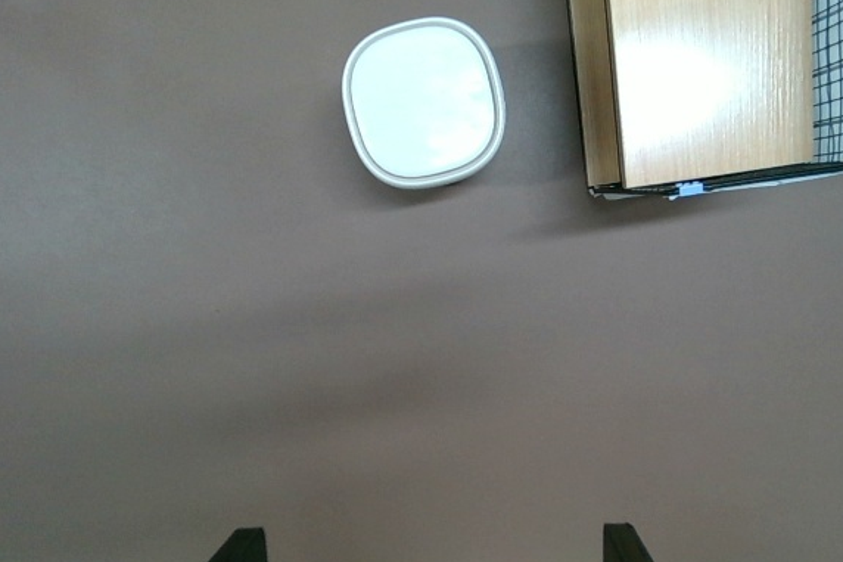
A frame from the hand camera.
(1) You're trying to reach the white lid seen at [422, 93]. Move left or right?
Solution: Going by the photo, left.
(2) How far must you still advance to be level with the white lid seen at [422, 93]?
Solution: Close to 34.4 cm.
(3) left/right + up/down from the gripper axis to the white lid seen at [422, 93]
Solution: Go 3.7 cm to the left and 20.2 cm up.
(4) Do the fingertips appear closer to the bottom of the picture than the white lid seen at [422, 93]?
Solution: Yes.
